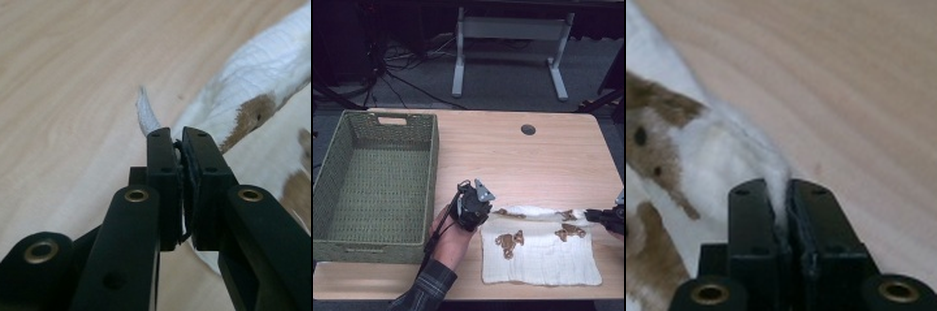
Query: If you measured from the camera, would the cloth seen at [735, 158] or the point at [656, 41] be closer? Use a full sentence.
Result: Between the cloth seen at [735, 158] and the point at [656, 41], the one that comes first in depth is the cloth seen at [735, 158].
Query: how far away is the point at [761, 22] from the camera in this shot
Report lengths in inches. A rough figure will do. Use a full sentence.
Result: The depth of the point at [761, 22] is 8 inches.
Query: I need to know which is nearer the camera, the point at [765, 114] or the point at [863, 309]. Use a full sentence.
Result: From the camera's viewpoint, the closer of the point at [765, 114] and the point at [863, 309] is the point at [863, 309].
